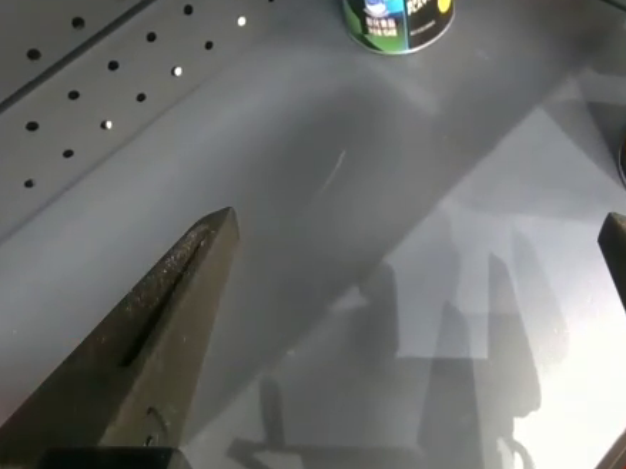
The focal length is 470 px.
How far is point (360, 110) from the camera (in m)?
0.266
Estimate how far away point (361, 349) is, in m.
0.210
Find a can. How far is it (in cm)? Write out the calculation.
Pixel: (397, 19)
Edge pixels: (345, 22), (451, 22)
Size in the image = 451 - 345 = 106 px
Physical size ~ 6.1 cm
Distance from the camera = focal length * physical size / size in the image = 470 * 6.1 / 106 = 27.0 cm
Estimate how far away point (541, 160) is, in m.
0.241
